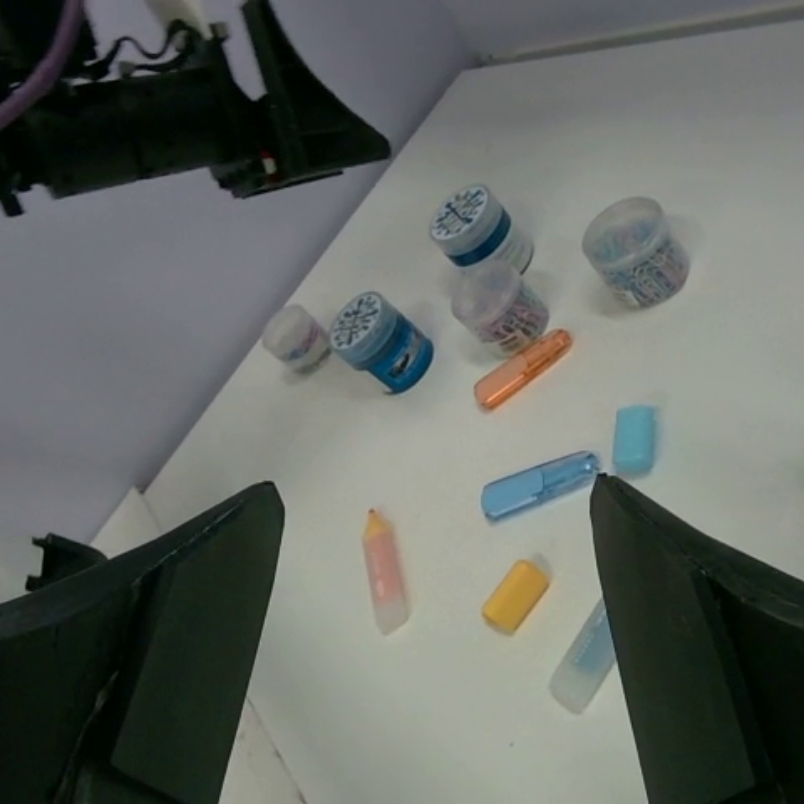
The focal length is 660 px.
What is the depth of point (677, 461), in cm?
39.2
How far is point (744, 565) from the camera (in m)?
0.093
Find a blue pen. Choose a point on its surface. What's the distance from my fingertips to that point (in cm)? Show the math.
Where the fingertips would meet: pixel (435, 492), depth: about 14.9 cm
Blue pen: pixel (525, 489), depth: about 43.7 cm
Forward = object depth - fingertip depth = 43.7 - 14.9 = 28.8 cm
Right of the fingertips: about 4.9 cm
Down from the fingertips: about 3.5 cm
Total distance = sqrt(forward^2 + right^2 + down^2) = sqrt(28.8^2 + 4.9^2 + 3.5^2) = 29.4 cm
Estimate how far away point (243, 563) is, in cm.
12.2
